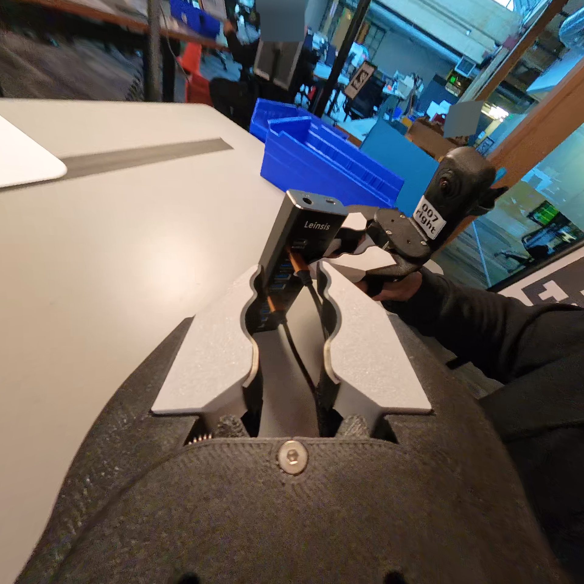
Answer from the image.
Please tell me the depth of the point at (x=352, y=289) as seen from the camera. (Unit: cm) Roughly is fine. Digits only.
11
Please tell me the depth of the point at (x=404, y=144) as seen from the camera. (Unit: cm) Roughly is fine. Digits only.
74
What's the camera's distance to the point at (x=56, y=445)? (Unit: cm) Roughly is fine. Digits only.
17
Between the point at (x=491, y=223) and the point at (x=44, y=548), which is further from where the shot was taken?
point at (x=491, y=223)
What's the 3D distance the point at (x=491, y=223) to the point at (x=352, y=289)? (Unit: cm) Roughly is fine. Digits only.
586
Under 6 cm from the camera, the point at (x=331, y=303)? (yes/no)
no
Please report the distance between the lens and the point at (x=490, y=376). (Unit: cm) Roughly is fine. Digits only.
42
